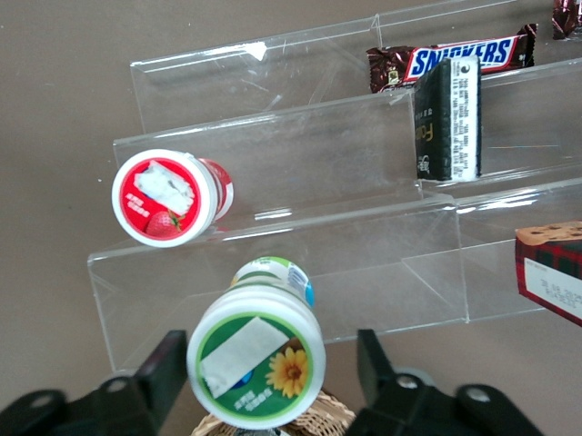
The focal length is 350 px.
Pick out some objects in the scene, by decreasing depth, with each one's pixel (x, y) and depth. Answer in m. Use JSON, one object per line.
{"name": "clear acrylic display stand", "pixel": [326, 64], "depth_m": 0.345}
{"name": "Snickers chocolate bar", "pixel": [395, 66], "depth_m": 0.307}
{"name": "clear acrylic display stand", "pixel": [332, 189], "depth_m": 0.286}
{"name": "white red-lidded container", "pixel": [161, 198], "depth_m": 0.190}
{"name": "red plaid cookie box", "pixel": [548, 258], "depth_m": 0.179}
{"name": "white green-lidded container", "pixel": [255, 359], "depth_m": 0.133}

